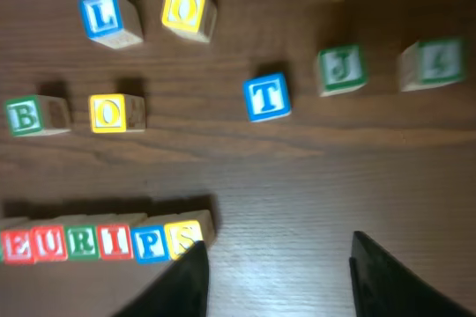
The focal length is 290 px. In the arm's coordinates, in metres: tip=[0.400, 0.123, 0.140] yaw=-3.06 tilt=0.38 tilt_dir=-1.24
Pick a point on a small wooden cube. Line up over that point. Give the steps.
Small wooden cube: at (118, 115)
Where the gripper would land: (289, 187)
Error right in the picture ~ -0.134 m
Error up in the picture ~ 0.060 m
Picture right, in the arm's axes = (cos(yaw), sin(yaw)) = (cos(-3.06), sin(-3.06)) = (-0.997, -0.082)
Picture up, in the arm's axes = (-sin(yaw), cos(yaw)) = (0.082, -0.997)
Move = error right * picture right + error up * picture up = -0.134 * (-0.997, -0.082) + 0.060 * (0.082, -0.997) = (0.139, -0.049) m
New position = tip + move = (0.400, 0.123) + (0.139, -0.049) = (0.539, 0.074) m
Distance to move = sqrt(0.139**2 + (-0.049)**2) = 0.147 m
Already lined up (within 0.02 m)? 0.147 >= 0.02, so no
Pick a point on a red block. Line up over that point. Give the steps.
Red block: at (48, 234)
Where the gripper would land: (289, 187)
Error right in the picture ~ -0.205 m
Error up in the picture ~ -0.040 m
Picture right, in the arm's axes = (cos(yaw), sin(yaw)) = (cos(-3.06), sin(-3.06)) = (-0.997, -0.082)
Picture up, in the arm's axes = (-sin(yaw), cos(yaw)) = (0.082, -0.997)
Move = error right * picture right + error up * picture up = -0.205 * (-0.997, -0.082) + (-0.040) * (0.082, -0.997) = (0.201, 0.057) m
New position = tip + move = (0.400, 0.123) + (0.201, 0.057) = (0.601, 0.180) m
Distance to move = sqrt(0.201**2 + 0.057**2) = 0.209 m
Already lined up (within 0.02 m)? 0.209 >= 0.02, so no
